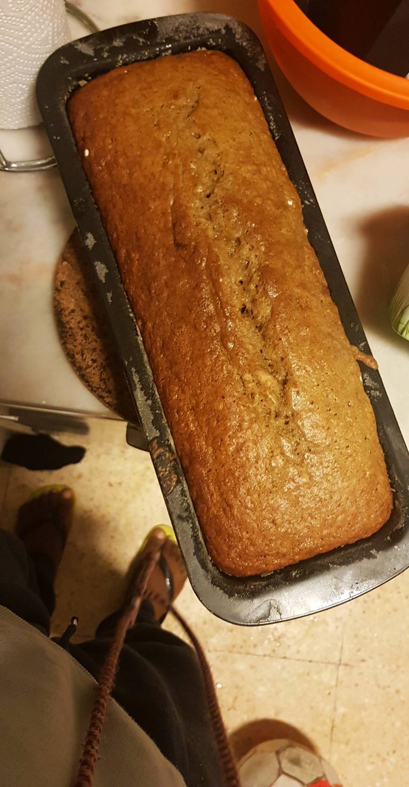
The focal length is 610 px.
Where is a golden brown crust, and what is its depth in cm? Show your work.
Pixel: (231, 311)
Edge pixels: (148, 63), (313, 551)
Span in the image = √((313 - 148)² + (551 - 63)²) = 515 px
True span ≈ 25.0 cm
Depth = focal length · true span / span in the image = 610 · 25.0 / 515 = 29.6 cm
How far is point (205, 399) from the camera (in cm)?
29.3
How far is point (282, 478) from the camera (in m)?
0.289
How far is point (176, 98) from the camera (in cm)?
31.0
